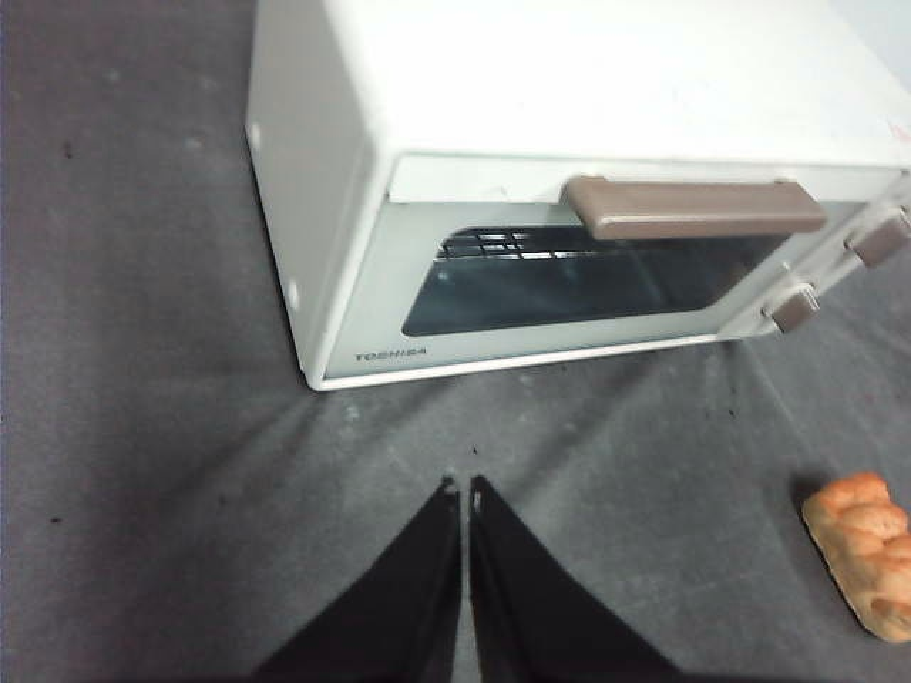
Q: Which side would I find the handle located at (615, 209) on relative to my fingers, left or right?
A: Right
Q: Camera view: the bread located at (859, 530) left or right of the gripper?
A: Right
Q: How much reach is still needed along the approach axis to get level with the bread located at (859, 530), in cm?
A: 23.8 cm
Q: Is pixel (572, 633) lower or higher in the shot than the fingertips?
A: Lower
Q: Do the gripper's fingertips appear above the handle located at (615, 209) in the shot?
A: No
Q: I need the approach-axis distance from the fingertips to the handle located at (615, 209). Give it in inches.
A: 5.3 in
